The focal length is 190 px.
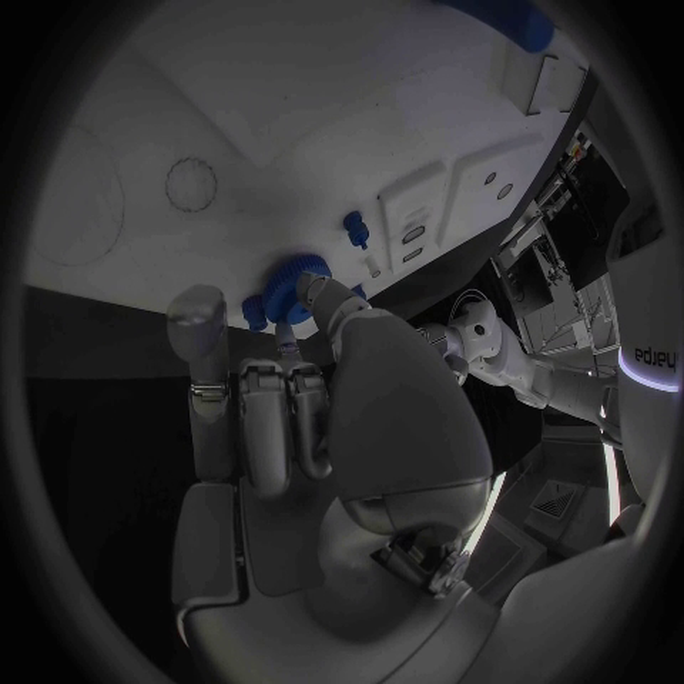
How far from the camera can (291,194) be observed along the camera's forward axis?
0.292 feet

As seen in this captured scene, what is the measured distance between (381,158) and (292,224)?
0.06 metres

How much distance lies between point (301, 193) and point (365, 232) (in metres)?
0.05

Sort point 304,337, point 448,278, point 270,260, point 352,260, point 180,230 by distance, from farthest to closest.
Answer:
point 448,278 > point 304,337 > point 352,260 > point 270,260 > point 180,230

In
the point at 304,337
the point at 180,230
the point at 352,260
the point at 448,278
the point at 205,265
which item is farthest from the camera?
the point at 448,278

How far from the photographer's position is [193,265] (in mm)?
92

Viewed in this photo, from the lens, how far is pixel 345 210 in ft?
0.38

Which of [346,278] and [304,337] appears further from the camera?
[304,337]

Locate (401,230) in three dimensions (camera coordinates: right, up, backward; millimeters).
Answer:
(53, 74, -145)

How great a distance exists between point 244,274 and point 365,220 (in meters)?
0.09

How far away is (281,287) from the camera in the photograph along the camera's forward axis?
13.2cm

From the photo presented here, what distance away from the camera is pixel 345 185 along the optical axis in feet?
0.32

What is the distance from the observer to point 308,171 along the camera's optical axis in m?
0.08

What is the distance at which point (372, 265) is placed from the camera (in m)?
0.18

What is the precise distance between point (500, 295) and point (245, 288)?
161.7 cm

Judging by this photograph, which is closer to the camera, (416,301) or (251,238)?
(251,238)

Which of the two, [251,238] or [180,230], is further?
[251,238]

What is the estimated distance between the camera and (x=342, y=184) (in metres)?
0.10

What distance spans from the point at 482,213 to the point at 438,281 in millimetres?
216

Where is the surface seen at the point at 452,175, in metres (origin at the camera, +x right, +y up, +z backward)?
(0.090, 0.103, -0.113)

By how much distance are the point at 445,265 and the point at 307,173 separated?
31.0 cm

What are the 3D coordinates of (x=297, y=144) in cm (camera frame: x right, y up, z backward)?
(-1.8, 7.0, -6.7)

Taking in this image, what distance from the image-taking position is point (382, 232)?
0.500 ft
